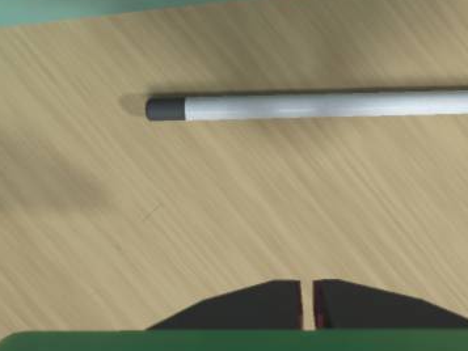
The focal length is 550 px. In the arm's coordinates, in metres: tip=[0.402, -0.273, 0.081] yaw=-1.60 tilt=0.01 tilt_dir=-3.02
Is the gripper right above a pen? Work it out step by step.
Pen: pixel (340, 105)
Going straight down, the gripper lands at: (299, 236)
Offset right in the picture ≈ 0.013 m
Offset up in the picture ≈ 0.046 m
Picture right, in the arm's axes = (cos(yaw), sin(yaw)) = (cos(-1.60), sin(-1.60)) = (-0.029, -1.000)
Picture up, in the arm's axes = (-sin(yaw), cos(yaw)) = (1.000, -0.029)
Move = offset right * picture right + offset up * picture up = 0.013 * (-0.029, -1.000) + 0.046 * (1.000, -0.029) = (0.046, -0.014) m
Target = tip + move = (0.402, -0.273) + (0.046, -0.014) = (0.448, -0.287) m
Distance to move = sqrt(0.046^2 + (-0.014)^2) = 0.048 m
Lined up (within 0.02 m)? 0.048 >= 0.02, so no
